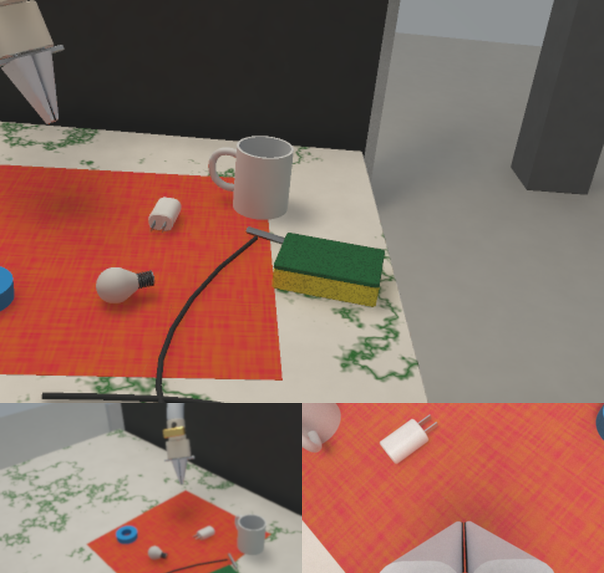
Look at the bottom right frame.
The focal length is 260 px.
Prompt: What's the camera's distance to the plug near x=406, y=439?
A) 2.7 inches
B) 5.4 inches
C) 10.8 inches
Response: C

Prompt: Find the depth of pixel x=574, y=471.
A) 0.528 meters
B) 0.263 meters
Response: B

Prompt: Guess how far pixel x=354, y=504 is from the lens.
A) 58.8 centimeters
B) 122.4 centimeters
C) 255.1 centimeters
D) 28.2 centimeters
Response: D

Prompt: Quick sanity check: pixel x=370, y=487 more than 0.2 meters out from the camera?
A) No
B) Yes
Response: B

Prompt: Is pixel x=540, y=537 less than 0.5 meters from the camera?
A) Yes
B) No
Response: A

